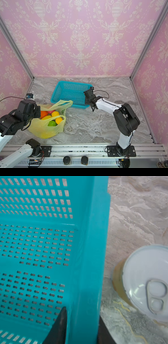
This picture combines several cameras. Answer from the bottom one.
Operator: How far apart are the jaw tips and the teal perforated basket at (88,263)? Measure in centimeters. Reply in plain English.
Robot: I estimate 5.5 centimeters.
